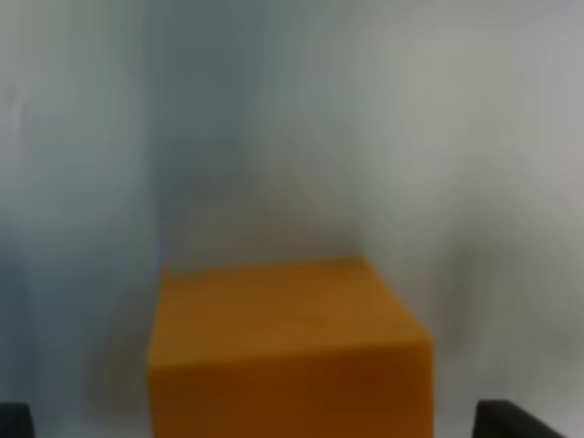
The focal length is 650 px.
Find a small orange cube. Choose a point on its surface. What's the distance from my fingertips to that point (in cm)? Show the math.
Where the fingertips would meet: pixel (261, 423), depth ≈ 12.4 cm
Small orange cube: pixel (288, 379), depth ≈ 9.3 cm
Forward = object depth − fingertip depth = 9.3 − 12.4 = -3.1 cm
Right of the fingertips ≈ 0.3 cm
Down from the fingertips ≈ -1.4 cm
Total distance = √(forward² + right² + down²) = √((-3.1)² + 0.3² + (-1.4)²) = 3.4 cm
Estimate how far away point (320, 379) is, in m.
0.093
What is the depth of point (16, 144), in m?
0.122
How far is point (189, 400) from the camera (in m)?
0.093
